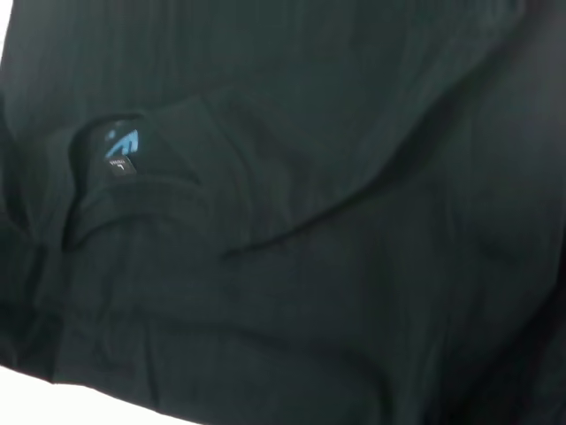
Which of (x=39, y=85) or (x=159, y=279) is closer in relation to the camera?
(x=159, y=279)

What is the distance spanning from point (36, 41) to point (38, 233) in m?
0.192

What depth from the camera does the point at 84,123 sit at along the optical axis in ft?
1.484

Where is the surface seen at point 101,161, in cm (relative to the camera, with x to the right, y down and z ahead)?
(-15.0, -4.2, 43.3)

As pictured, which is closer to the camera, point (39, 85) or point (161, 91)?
point (161, 91)

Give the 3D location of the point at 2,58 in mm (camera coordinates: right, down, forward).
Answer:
(-293, -159, 553)

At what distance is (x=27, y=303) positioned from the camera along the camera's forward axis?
1.508 feet

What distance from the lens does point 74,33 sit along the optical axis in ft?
1.585

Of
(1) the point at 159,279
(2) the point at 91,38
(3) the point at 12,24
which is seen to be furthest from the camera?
(3) the point at 12,24

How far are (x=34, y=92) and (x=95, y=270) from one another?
198 millimetres

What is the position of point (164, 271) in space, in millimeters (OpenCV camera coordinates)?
(-90, 42, 390)

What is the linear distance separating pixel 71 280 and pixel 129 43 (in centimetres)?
19.7

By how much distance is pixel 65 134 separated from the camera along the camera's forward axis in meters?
0.463

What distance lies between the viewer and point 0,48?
558 millimetres

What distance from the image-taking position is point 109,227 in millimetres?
415

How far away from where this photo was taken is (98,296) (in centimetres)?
41.5

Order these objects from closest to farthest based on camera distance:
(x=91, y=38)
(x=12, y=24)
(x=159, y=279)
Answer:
(x=159, y=279), (x=91, y=38), (x=12, y=24)

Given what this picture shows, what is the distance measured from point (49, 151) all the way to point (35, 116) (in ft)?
0.164

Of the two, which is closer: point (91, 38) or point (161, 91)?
point (161, 91)

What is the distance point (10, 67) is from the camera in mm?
539

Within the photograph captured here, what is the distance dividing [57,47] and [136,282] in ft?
0.808

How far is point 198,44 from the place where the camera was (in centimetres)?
39.5

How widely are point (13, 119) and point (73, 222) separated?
153 millimetres
